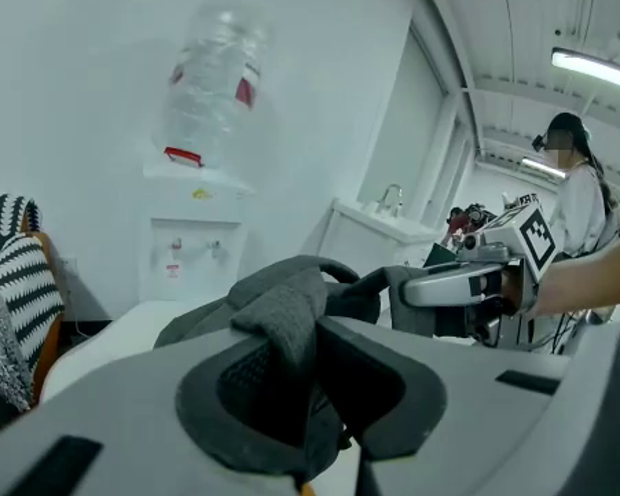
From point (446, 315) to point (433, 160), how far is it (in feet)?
9.907

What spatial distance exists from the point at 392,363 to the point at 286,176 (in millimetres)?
1005

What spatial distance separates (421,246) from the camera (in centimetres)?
139.9

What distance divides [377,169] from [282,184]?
1.116 m

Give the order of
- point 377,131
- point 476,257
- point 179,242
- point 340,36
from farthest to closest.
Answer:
point 377,131
point 340,36
point 179,242
point 476,257

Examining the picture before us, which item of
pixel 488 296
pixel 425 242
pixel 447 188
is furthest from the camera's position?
pixel 447 188

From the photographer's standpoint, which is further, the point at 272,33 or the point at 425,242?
the point at 425,242

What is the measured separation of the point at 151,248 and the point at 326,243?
107.0 cm

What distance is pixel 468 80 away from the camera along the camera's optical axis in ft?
5.924

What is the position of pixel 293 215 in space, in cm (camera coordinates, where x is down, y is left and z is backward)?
(-18.3, 9.2, -113.3)

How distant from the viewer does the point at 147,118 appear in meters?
0.498

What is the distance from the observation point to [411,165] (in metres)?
2.209

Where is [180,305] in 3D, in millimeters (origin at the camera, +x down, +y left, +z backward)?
(163, 341, -500)

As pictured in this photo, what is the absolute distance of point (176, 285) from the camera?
56.7cm

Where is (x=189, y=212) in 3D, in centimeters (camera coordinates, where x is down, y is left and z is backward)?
(-8.3, 30.3, -46.8)

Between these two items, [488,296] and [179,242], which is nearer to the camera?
[488,296]

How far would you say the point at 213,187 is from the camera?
48.0cm

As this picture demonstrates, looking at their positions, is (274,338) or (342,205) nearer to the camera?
(274,338)

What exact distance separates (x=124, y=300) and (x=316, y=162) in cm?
115.5

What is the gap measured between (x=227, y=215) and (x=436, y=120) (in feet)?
10.184

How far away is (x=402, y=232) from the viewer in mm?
1026

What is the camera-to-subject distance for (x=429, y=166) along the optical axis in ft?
8.177

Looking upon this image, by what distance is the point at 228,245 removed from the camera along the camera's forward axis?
615 millimetres
